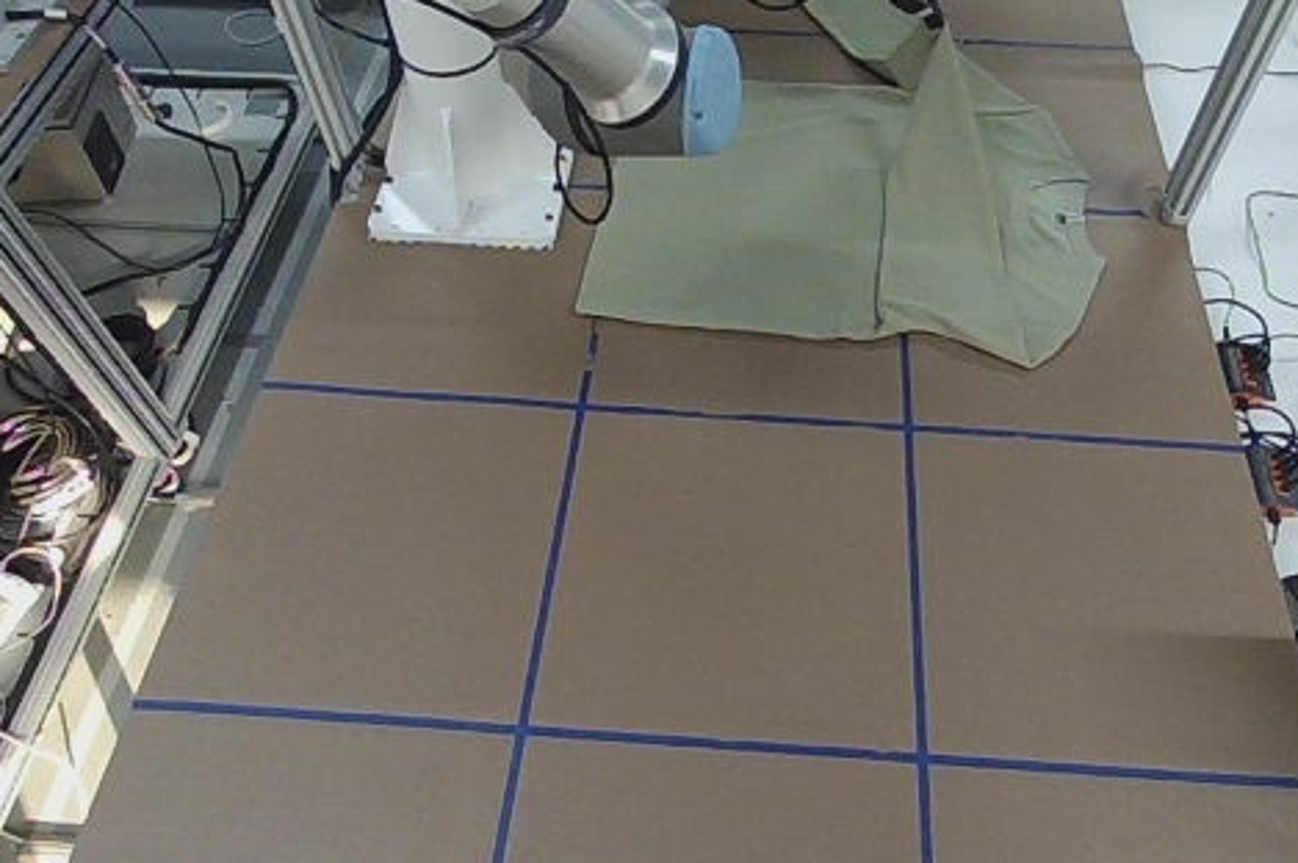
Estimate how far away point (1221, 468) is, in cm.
120.3
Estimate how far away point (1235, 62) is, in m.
1.228
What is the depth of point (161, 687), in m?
1.045
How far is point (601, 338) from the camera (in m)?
1.317
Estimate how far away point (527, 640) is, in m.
1.079
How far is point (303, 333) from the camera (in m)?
1.314
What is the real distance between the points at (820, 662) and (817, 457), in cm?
25.9
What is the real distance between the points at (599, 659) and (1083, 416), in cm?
65.5
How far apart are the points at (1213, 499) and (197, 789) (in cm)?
112.7
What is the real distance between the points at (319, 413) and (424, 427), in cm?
13.3
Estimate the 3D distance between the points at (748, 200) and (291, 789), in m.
0.941
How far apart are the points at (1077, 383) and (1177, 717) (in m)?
0.434
